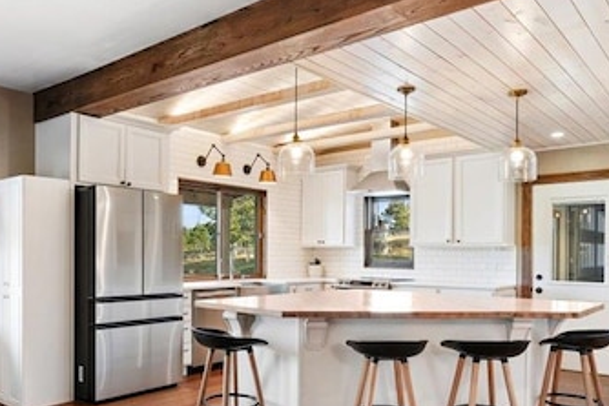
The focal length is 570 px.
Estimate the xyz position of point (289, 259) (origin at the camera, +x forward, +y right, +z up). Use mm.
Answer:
(7652, -222, -774)

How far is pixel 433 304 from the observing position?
3.66 m

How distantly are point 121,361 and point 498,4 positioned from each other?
3.67 meters

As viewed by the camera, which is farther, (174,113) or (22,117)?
(174,113)

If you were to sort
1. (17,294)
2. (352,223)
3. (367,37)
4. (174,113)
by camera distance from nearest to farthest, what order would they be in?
1. (367,37)
2. (17,294)
3. (174,113)
4. (352,223)

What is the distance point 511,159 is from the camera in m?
4.09

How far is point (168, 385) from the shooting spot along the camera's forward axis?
4.89 metres

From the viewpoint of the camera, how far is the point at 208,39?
361cm

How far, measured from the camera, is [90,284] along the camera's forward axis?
4454 mm

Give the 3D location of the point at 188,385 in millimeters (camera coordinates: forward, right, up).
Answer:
(5122, -1076, -1692)

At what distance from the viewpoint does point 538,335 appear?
379 centimetres

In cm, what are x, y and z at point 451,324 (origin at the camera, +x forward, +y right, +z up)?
(363, 92, -78)

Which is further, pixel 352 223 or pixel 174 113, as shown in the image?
pixel 352 223

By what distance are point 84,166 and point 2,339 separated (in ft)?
5.14

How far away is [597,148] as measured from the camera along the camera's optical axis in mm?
6288

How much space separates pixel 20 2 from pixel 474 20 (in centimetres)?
255

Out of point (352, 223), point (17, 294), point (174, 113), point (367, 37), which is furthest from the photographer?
point (352, 223)

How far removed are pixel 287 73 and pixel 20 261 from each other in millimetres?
2564

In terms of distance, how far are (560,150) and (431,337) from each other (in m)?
3.78

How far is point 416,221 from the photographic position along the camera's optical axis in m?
6.98

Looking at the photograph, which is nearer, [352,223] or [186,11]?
[186,11]

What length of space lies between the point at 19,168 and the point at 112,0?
2.32m

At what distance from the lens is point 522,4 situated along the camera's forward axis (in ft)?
10.0
